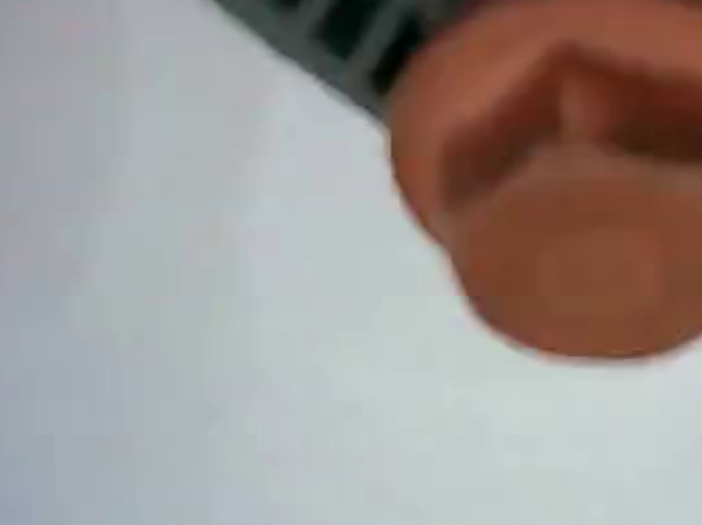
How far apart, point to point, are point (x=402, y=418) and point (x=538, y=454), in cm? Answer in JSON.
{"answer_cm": 3.5}
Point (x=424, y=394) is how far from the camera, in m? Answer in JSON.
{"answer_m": 0.231}
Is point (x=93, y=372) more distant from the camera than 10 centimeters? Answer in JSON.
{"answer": true}
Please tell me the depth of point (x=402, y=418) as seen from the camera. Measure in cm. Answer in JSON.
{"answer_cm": 23.2}
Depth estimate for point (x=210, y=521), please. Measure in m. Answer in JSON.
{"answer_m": 0.237}
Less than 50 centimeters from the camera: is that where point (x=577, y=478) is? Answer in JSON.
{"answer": true}
